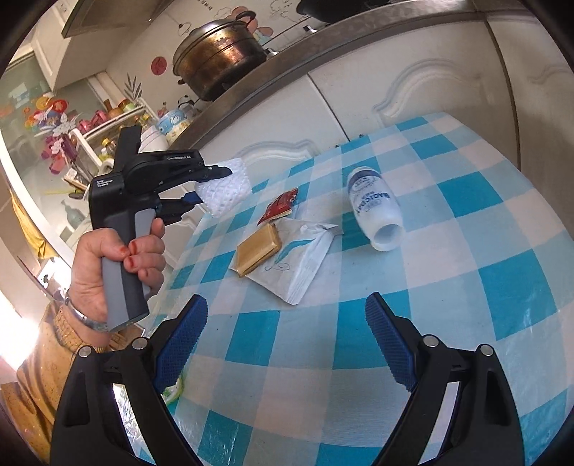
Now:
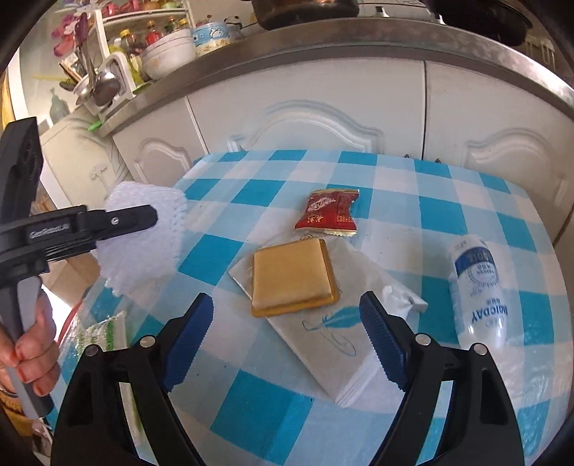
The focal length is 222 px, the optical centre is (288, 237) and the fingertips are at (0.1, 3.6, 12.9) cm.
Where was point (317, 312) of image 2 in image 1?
[272, 259]
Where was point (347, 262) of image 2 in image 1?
[285, 227]
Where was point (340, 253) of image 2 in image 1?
[281, 224]
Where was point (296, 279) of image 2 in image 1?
[256, 247]
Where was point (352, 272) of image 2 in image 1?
[287, 230]
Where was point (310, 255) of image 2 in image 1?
[263, 232]
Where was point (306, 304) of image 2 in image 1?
[265, 257]
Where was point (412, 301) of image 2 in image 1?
[325, 227]
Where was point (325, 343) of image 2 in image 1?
[275, 271]
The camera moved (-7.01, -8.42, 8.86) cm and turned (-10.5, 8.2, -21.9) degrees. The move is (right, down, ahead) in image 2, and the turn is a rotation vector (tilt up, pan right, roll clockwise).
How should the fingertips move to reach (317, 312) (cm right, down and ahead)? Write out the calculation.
Same point in image 1: (272, 259)
Lens distortion: small
Without the rotation = (272, 259) rotated by (10.5, -8.2, 21.9) degrees = (241, 205)
Shift in y = 205 - 312 = -107 px
Pixels from centre = 205 - 237 = -32 px
Depth = (focal length * move down - pixels from centre * move ahead) / shift = (222 * (-8.42) - (-32) * 8.86) / (-107) = (-1869.24 - (-283.52)) / (-107) = -1585.72 / (-107) = 14.8 cm
Right of the camera ~ 2.0 cm
Down from the camera ~ 5.3 cm
Offset = (right, down, depth) - fingertips = (2.0, 5.3, 14.8) - (0.1, 3.6, 12.9) = (1.9, 1.7, 1.9) cm
Is that point where the fingertips would close? no
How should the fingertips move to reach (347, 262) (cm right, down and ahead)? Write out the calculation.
Same point in image 1: (285, 227)
Lens distortion: small
Without the rotation = (285, 227) rotated by (10.5, -8.2, 21.9) degrees = (265, 179)
Shift in y = 179 - 262 = -83 px
Pixels from centre = 179 - 237 = -58 px
Depth = (focal length * move down - pixels from centre * move ahead) / shift = (222 * (-8.42) - (-58) * 8.86) / (-83) = (-1869.24 - (-513.88)) / (-83) = -1355.36 / (-83) = 16.3 cm
Right of the camera = (x - centre x) * depth / focal length = (347 - 288) * 16.3 / 222 = 4.3 cm
Down from the camera = (y - centre y) * depth / focal length = (262 - 237) * 16.3 / 222 = 1.8 cm
Offset = (right, down, depth) - fingertips = (4.3, 1.8, 16.3) - (0.1, 3.6, 12.9) = (4.2, -1.8, 3.4) cm
Is that point where the fingertips would close? no
